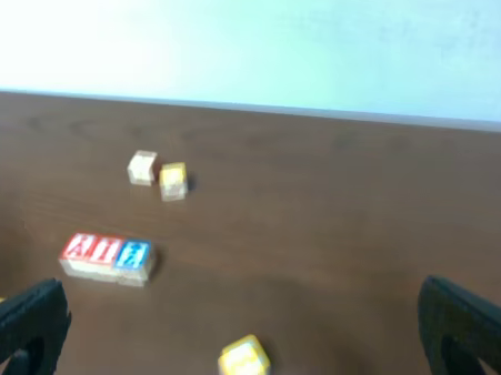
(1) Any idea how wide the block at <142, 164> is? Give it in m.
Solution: approximately 0.037 metres
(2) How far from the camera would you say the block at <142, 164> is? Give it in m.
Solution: approximately 0.487 metres
